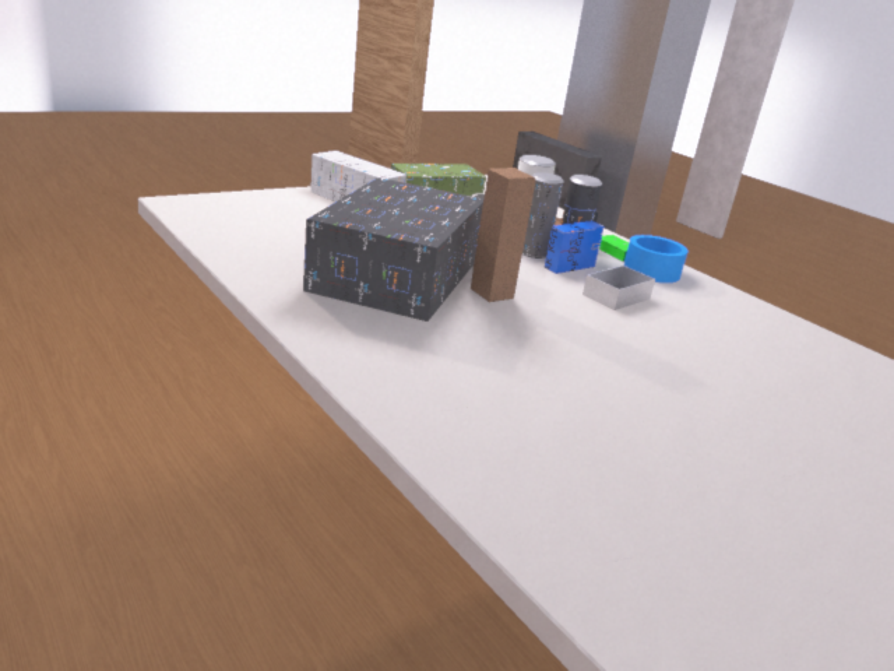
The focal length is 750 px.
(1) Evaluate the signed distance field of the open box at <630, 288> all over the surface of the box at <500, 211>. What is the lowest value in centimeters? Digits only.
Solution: 12
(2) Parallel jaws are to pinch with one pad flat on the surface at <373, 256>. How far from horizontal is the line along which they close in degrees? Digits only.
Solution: 0
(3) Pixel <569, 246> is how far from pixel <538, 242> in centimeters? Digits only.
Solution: 7
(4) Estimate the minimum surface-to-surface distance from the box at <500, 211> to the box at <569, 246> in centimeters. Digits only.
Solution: 13
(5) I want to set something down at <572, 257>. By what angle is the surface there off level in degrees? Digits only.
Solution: 90
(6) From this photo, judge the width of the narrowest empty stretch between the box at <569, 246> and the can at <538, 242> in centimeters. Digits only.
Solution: 3
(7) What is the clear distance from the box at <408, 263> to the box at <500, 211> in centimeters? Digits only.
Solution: 2
